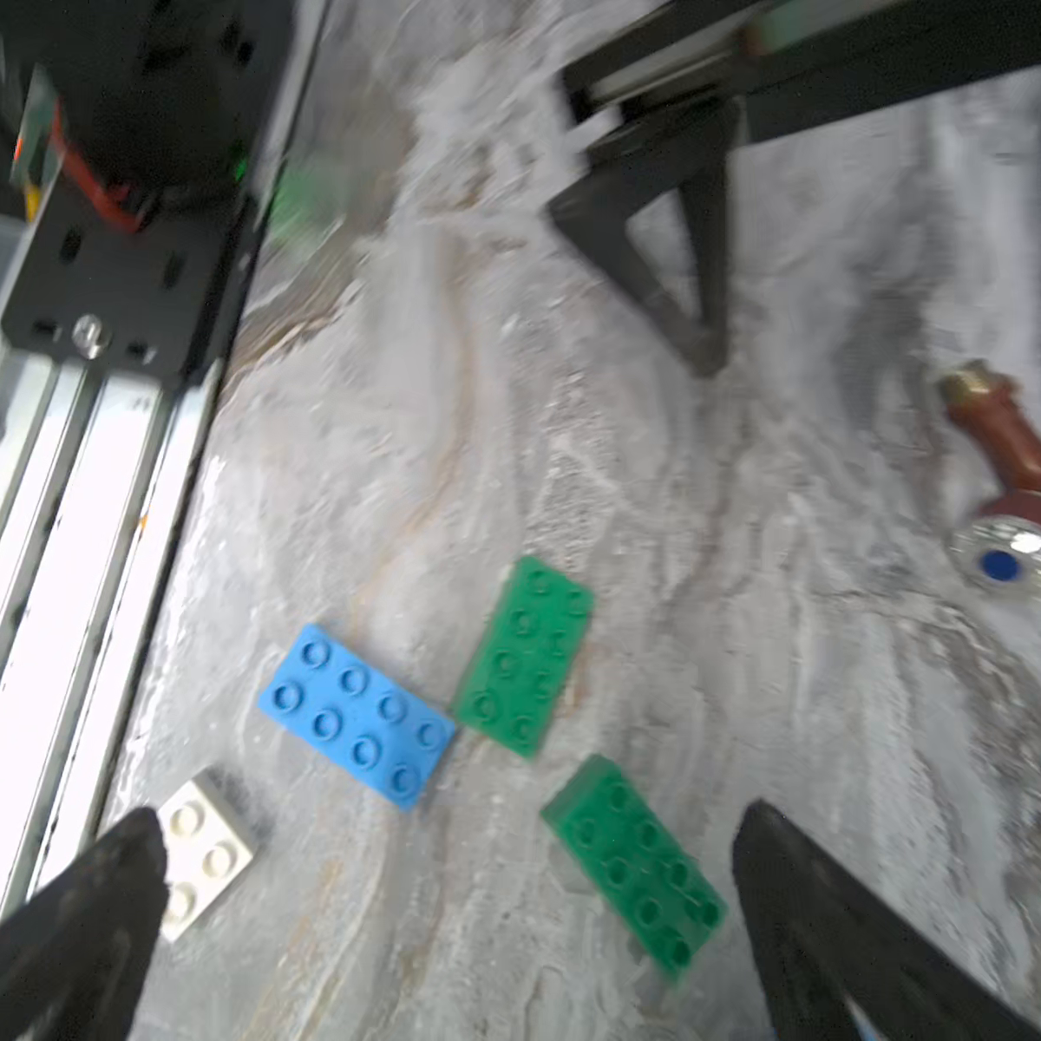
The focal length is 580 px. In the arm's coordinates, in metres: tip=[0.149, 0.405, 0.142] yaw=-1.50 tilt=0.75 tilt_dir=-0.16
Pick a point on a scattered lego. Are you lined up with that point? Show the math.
Scattered lego: at (356, 715)
Where the gripper would land, going straight down: (390, 750)
Offset right in the image: about -0.012 m
Offset up in the image: about 0.012 m
Image right, in the arm's axes = (cos(yaw), sin(yaw)) = (cos(-1.50), sin(-1.50)) = (0.071, -0.997)
Image up, in the arm's axes = (-sin(yaw), cos(yaw)) = (0.997, 0.071)
Move = offset right * image right + offset up * image up = -0.012 * (0.071, -0.997) + 0.012 * (0.997, 0.071) = (0.011, 0.013) m
Target = tip + move = (0.149, 0.405) + (0.011, 0.013) = (0.160, 0.418) m
Length of the move = sqrt(0.011^2 + 0.013^2) = 0.017 m
Lined up (within 0.02 m)? 0.017 < 0.02, so yes
